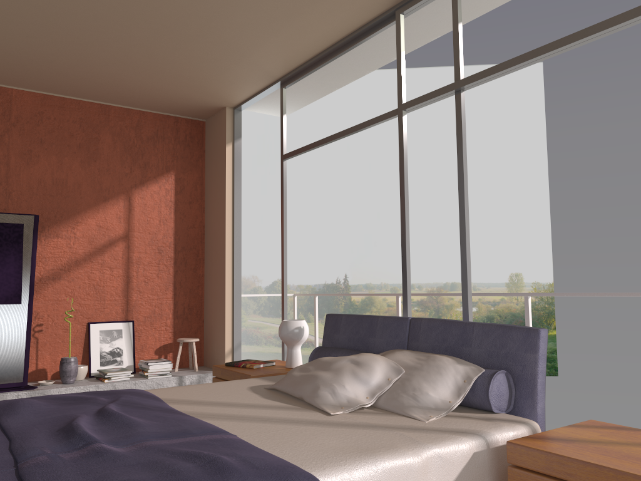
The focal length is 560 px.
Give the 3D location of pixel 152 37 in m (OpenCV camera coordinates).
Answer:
(-1.35, -1.63, 4.47)

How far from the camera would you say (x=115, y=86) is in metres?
5.50

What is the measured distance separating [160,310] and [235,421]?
403cm

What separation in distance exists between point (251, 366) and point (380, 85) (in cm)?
2097

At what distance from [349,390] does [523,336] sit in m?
0.84

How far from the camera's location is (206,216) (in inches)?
255

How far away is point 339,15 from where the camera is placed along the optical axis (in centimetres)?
414

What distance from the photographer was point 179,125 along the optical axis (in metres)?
6.44

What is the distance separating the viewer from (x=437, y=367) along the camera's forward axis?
2602mm

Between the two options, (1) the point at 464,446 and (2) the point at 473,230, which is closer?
(1) the point at 464,446

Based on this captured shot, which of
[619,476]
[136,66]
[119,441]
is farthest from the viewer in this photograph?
[136,66]

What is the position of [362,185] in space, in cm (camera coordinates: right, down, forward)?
(173, -230, 2304)

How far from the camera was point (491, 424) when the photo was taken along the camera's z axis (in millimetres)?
2244

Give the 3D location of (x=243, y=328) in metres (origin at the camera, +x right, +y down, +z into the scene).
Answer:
(-3.20, 3.64, 22.96)

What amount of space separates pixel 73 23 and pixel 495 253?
20.3 meters

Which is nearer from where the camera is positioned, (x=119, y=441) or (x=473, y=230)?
(x=119, y=441)

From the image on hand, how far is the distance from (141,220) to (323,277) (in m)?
17.0

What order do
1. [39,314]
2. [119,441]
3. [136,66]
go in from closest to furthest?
[119,441]
[136,66]
[39,314]

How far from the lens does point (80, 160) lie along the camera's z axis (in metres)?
5.79

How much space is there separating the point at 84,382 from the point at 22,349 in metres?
0.65

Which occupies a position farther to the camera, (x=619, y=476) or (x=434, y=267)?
(x=434, y=267)

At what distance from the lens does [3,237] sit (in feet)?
16.3

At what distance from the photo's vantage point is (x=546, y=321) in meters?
21.9
